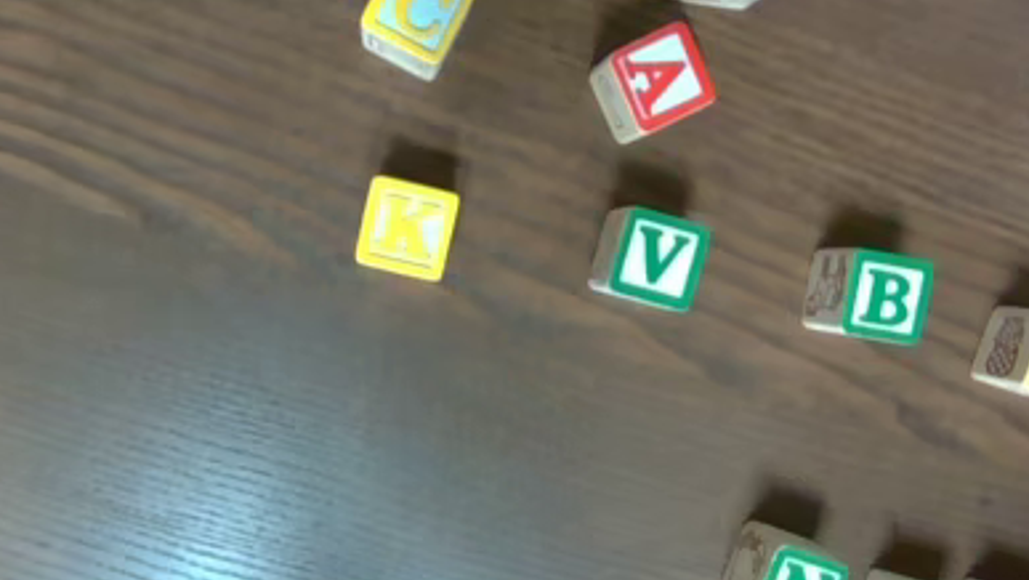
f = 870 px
- Is pulling the red-lettered cube near <650, 83> to the right in the photo a way to move it away from the yellow block near <408, 211>?
A) no
B) yes
- B
- Is it untrue that the yellow cube near <418, 3> is not left of the red-lettered cube near <650, 83>?
A) yes
B) no
- A
- If this photo were flipped upside down, would the yellow cube near <418, 3> appear above the yellow block near <408, 211>?
A) yes
B) no
- B
